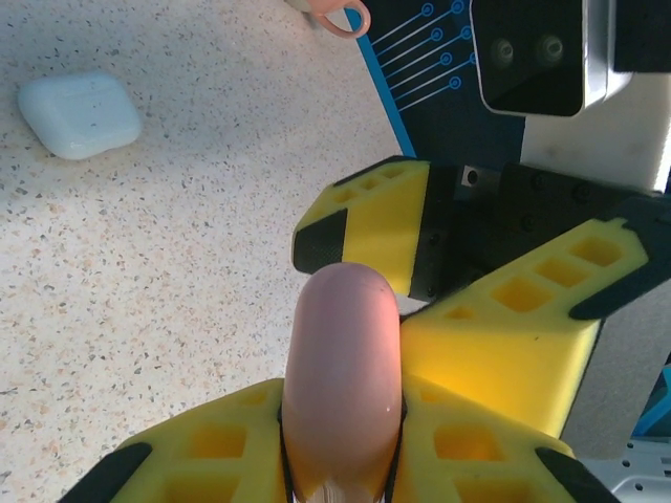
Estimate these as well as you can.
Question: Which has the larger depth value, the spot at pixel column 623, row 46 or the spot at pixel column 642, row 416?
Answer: The spot at pixel column 642, row 416, it's more distant.

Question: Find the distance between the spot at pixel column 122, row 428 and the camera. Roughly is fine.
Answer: About 218 mm.

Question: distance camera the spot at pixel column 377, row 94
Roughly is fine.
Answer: It's 594 mm away.

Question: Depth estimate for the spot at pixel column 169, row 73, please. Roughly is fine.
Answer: Roughly 303 mm from the viewpoint.

